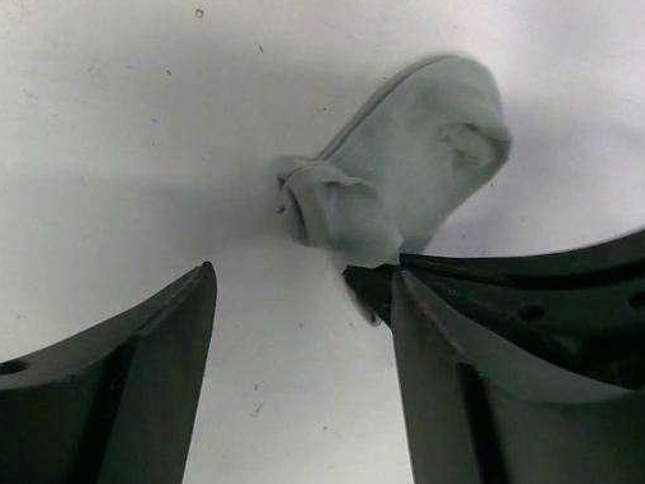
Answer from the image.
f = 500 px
**Guess how far pixel (x=525, y=160) is from the lens. In metres, please. Just the number.**
0.278

**Find the distance between pixel (x=309, y=127) and the camera. In metres, please. Just the number.**
0.205

**In this picture, how far from the camera is pixel (x=498, y=460)? In metres, please. Just the number.**
0.061

**Seen from the camera, which is farther off, pixel (x=626, y=123) or pixel (x=67, y=379)?**
pixel (x=626, y=123)

**In this picture, how far from the camera is pixel (x=138, y=456)? In metres, please. Just the number.**
0.090

**Estimate the distance between the camera and pixel (x=431, y=409). In metres, please. Just the number.**
0.097

**How much distance lies between pixel (x=138, y=456) and pixel (x=498, y=460), point to point? In metres, please. Just the number.**
0.063

**What is the distance between pixel (x=309, y=127) and pixel (x=626, y=123), measured point to point? In metres, please. Just the number.**
0.229

